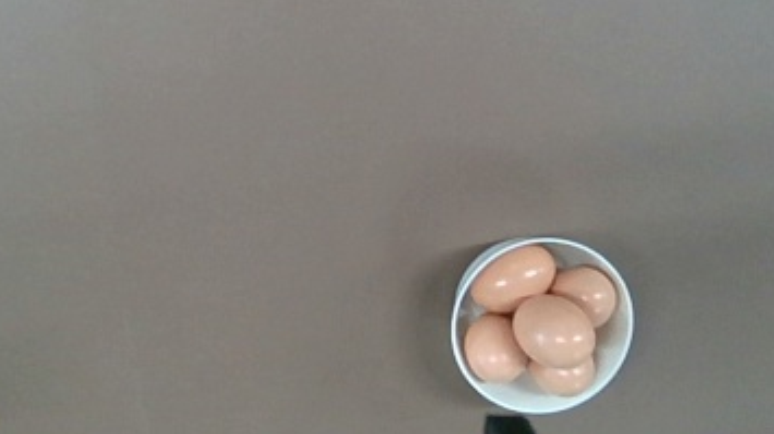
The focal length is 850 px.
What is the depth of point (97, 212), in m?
0.573
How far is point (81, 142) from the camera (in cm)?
56.6
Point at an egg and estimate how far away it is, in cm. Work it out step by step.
Pixel: (515, 275)
Edge pixels: (473, 299), (551, 260)
Apparent size = √((551 − 473)² + (299 − 260)²) = 87 px
Real size ≈ 5.8 cm
Depth = focal length × real size / apparent size = 850 × 5.8 / 87 = 56.7 cm
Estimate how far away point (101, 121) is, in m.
0.564
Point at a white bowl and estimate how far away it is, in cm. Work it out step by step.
Pixel: (519, 395)
Edge pixels: (452, 326), (633, 326)
Apparent size = 633 − 452 = 181 px
Real size ≈ 11.8 cm
Depth = focal length × real size / apparent size = 850 × 11.8 / 181 = 55.4 cm
